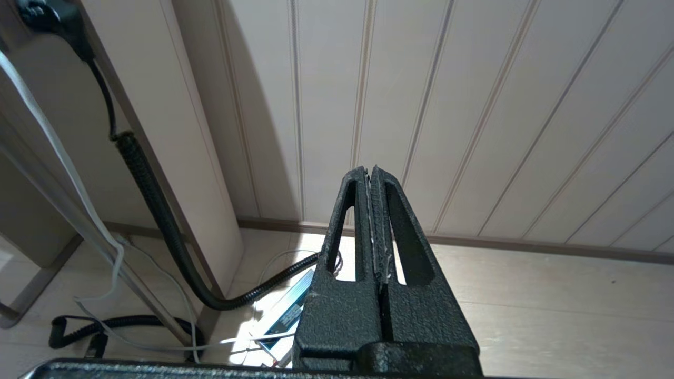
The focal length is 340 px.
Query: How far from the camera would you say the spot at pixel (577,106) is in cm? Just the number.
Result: 60.4
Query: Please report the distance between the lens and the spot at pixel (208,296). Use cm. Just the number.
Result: 71.6
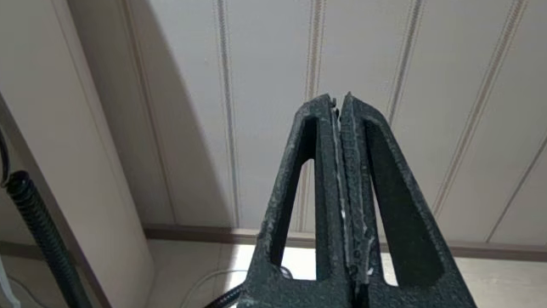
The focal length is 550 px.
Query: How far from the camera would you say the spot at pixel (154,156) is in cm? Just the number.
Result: 96.1
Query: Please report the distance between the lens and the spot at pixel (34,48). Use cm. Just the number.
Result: 57.5
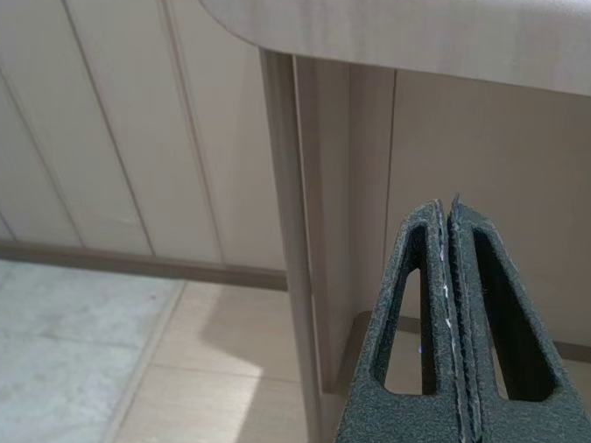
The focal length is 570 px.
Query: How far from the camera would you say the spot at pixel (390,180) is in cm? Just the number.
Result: 72.1
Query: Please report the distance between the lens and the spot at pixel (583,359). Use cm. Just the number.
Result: 85.3
